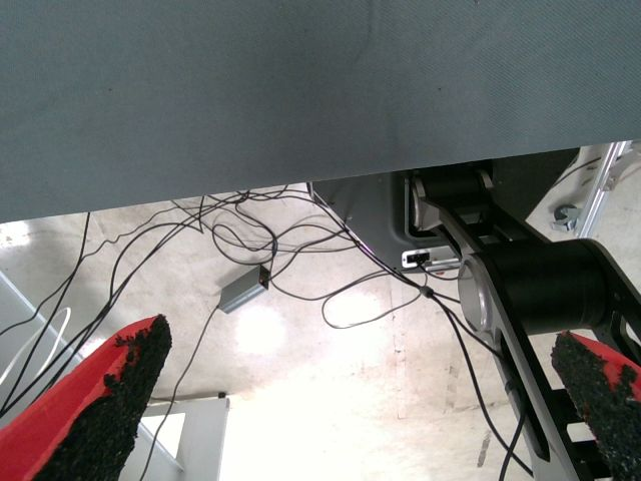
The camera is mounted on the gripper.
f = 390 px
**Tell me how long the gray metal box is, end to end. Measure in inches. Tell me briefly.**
About 8.7 inches, I think.

